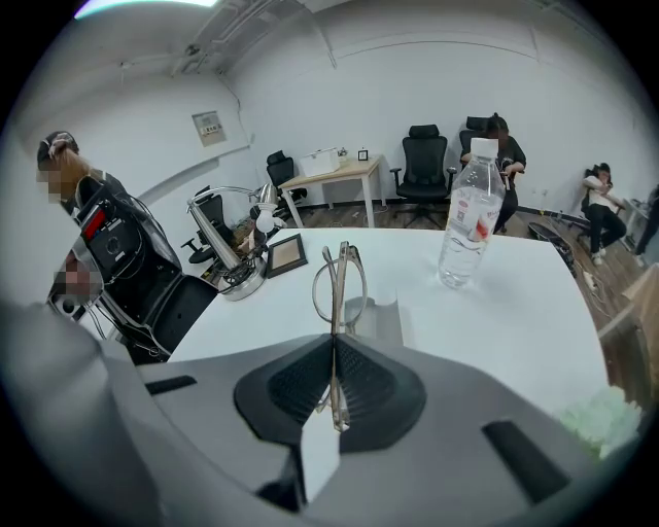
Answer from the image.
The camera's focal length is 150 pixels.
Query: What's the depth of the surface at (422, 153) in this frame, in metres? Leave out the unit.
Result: 1.438
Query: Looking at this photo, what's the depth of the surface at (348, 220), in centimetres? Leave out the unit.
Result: 217.7
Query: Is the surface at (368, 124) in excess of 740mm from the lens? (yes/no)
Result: Yes.
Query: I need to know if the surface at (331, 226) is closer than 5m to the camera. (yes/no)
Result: Yes.
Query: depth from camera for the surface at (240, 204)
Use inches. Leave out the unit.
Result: 89.4
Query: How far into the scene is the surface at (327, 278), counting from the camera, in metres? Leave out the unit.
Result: 0.325
